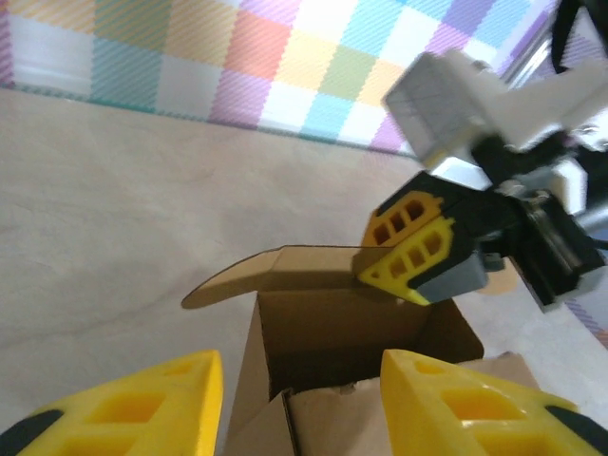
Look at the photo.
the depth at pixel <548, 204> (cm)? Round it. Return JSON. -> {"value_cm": 15}
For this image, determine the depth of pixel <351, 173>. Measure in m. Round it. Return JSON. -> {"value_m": 0.67}
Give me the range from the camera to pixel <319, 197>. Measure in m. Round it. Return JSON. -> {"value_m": 0.57}
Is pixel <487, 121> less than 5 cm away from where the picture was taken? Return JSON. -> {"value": false}
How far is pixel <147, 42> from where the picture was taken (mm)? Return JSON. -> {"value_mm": 508}
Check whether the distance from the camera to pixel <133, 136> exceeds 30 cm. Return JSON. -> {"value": true}
